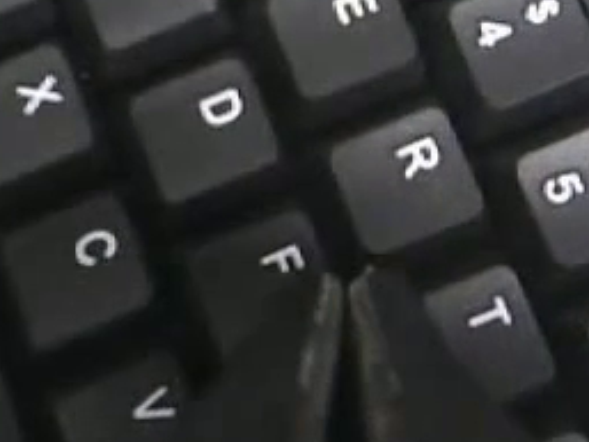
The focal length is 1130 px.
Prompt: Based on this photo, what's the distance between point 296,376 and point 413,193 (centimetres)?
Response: Around 3.9 cm

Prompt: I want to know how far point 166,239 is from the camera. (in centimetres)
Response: Around 13.0 cm

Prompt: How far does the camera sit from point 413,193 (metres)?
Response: Around 0.126 m

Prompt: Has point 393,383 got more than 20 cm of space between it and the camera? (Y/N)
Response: N

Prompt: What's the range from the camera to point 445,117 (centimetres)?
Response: Around 12.6 cm

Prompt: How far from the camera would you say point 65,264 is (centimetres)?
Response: Around 12.9 cm

